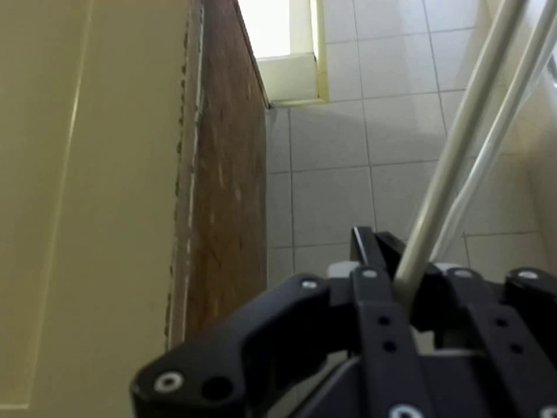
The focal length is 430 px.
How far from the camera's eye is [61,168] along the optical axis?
10.77 inches

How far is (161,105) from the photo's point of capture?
27.2 centimetres

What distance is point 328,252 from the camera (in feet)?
1.76

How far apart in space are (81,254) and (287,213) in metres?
0.34

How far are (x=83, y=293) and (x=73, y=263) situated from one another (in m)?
0.02

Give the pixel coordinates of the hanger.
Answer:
(461, 140)

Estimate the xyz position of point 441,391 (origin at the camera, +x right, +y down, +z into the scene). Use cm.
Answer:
(3.2, 3.6, 8.3)

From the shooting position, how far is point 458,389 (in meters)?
0.08

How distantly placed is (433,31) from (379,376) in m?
0.68

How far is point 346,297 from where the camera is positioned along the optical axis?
123mm

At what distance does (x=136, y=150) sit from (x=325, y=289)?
18.5 cm

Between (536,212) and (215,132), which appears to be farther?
(536,212)

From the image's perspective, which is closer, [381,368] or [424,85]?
[381,368]

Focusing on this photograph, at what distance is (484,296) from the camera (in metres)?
0.11

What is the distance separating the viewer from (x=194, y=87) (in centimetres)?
28.3

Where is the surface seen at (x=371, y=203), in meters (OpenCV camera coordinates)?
(0.122, -0.007, 0.554)

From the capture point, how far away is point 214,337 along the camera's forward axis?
0.323 ft

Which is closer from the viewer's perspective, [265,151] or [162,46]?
[162,46]
